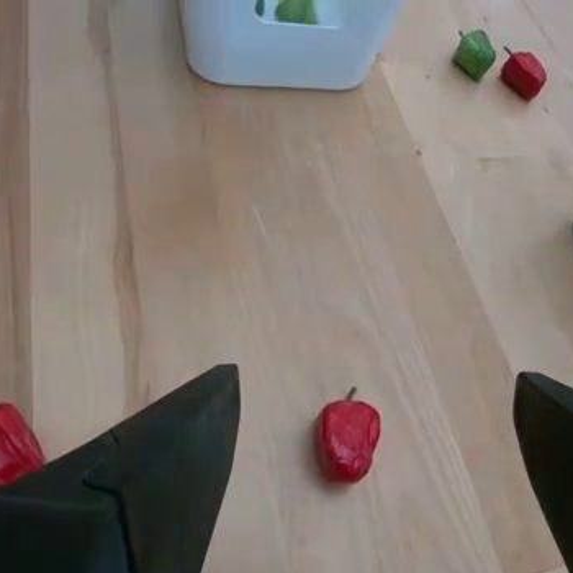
### lateral offset of the red pepper from the gripper fingers? Reply in plain English.
That's 0.3 cm left.

### How far forward is the red pepper, measured from the fingertips along where the gripper points? Reply in plain English.
Around 9.8 cm forward.

### In the gripper's frame, what's the up/down move from the current aim to the red pepper? Reply in plain English.
Around 8.2 cm down, I think.

